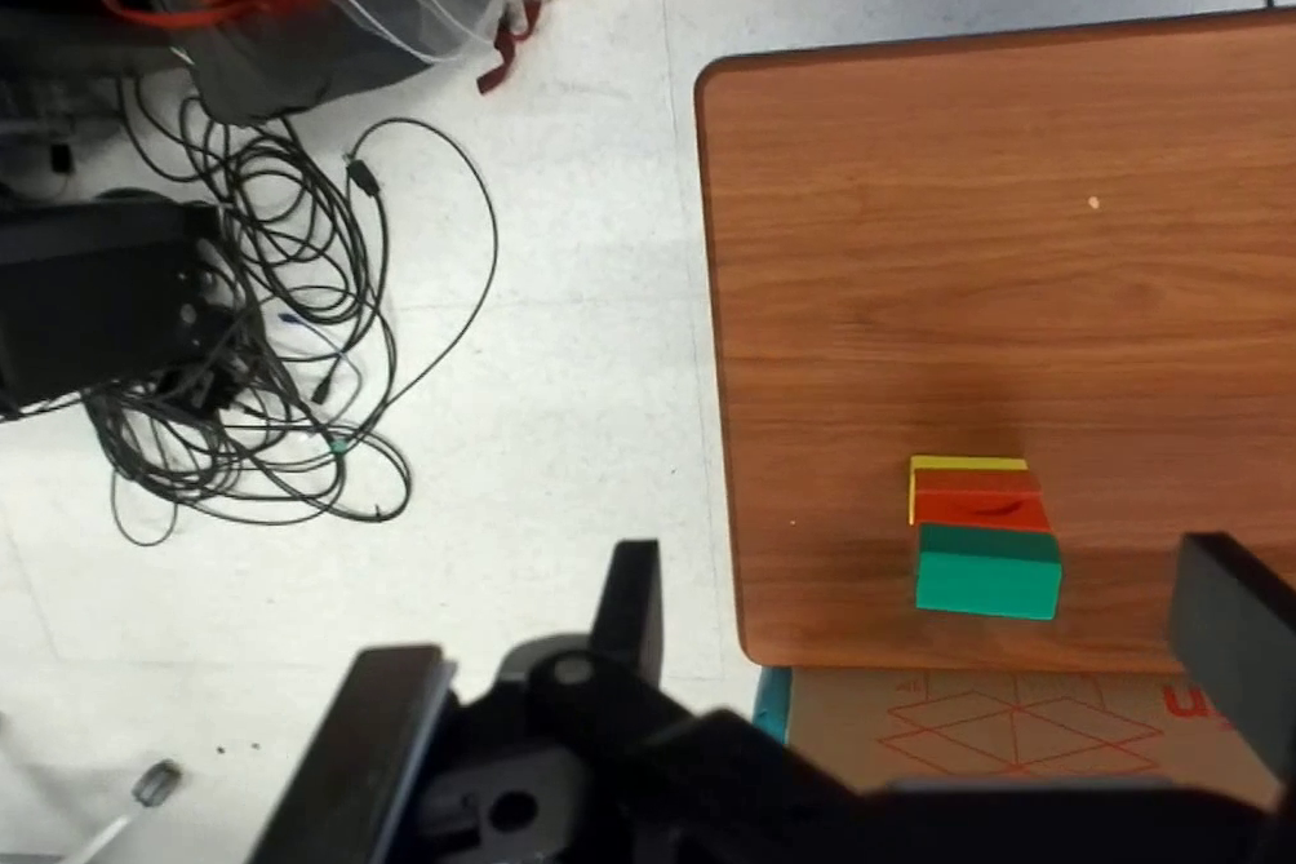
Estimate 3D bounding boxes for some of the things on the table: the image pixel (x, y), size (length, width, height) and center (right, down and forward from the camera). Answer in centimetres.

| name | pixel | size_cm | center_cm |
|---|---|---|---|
| red block | [988, 499] | [6.0, 0.9, 8.0] | [17.2, 2.7, 47.8] |

